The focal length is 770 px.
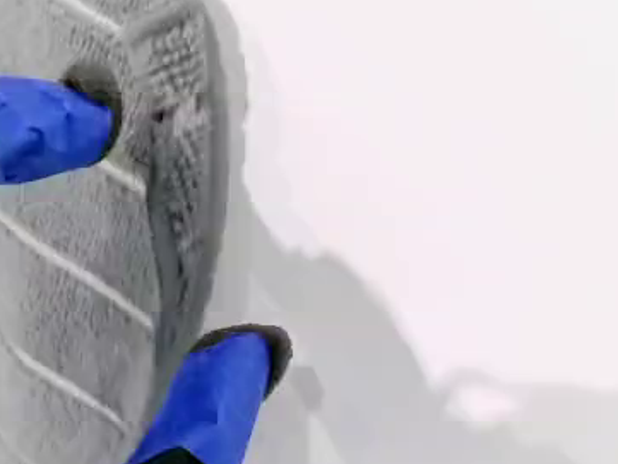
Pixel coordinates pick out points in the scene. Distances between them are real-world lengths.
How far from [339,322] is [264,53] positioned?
0.197 feet

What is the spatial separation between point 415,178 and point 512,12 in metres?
0.036

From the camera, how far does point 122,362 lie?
0.622ft

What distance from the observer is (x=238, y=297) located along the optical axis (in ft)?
0.576

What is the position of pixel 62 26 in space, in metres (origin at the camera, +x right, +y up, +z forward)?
(-0.055, 0.046, 0.176)

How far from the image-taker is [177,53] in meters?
0.164

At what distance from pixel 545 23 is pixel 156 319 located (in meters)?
0.107

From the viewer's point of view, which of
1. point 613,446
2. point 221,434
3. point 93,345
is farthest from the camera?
point 93,345

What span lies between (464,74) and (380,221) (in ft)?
0.111

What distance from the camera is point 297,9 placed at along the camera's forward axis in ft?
0.538

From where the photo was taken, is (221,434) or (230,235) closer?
(221,434)

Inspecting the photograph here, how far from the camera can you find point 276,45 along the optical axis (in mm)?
167

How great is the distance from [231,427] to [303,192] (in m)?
0.068

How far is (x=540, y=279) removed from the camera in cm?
15.0

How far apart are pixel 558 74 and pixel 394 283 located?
52 mm

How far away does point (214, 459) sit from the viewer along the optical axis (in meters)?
0.104

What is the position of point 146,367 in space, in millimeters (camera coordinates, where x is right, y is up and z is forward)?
(-39, -33, 186)

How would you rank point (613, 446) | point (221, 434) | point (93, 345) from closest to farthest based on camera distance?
point (221, 434) < point (613, 446) < point (93, 345)

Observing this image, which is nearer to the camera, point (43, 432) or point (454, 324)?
point (454, 324)

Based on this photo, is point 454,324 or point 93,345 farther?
point 93,345

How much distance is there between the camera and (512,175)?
0.150m

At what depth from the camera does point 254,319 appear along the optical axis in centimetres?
17.4

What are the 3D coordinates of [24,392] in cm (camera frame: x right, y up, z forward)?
(-7.4, -4.2, 20.2)
